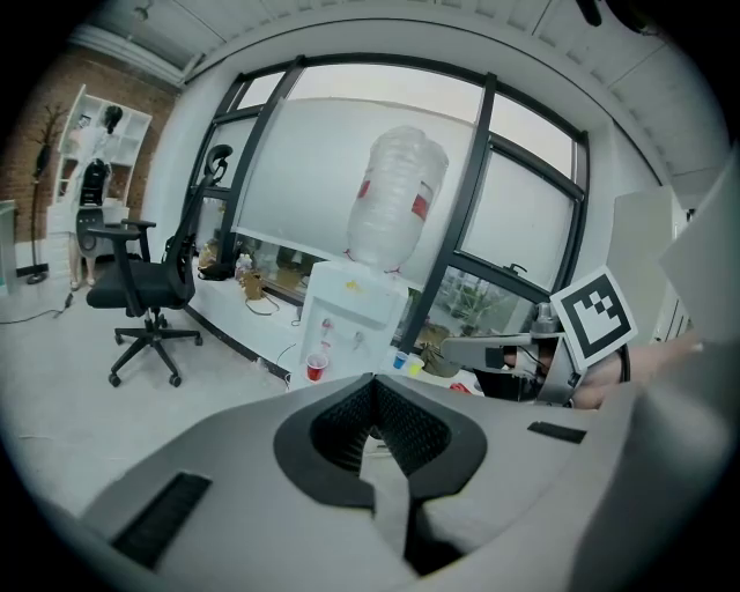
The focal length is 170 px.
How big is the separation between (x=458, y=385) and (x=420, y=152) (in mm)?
925

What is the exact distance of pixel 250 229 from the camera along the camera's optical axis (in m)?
1.24

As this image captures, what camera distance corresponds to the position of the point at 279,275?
1307mm

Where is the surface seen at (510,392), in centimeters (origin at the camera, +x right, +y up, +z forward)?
(15.2, -10.9, 14.7)

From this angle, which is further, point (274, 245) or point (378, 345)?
point (274, 245)

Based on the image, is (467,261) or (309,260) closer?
(467,261)

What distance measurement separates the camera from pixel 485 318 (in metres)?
1.08

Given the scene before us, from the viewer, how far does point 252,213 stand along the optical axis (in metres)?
1.21

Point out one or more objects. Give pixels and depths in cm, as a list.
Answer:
- red cup (316, 369): 53.9 cm

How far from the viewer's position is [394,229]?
496 mm

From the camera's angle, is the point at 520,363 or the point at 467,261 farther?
the point at 467,261

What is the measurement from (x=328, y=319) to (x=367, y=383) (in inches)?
17.55

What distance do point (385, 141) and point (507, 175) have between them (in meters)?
0.99

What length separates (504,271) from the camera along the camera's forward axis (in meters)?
0.93

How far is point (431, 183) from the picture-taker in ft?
1.58

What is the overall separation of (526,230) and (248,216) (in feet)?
6.90

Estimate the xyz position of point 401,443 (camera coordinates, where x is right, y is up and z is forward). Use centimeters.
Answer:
(1.6, -8.2, 7.7)

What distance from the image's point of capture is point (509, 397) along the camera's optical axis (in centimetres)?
14.6
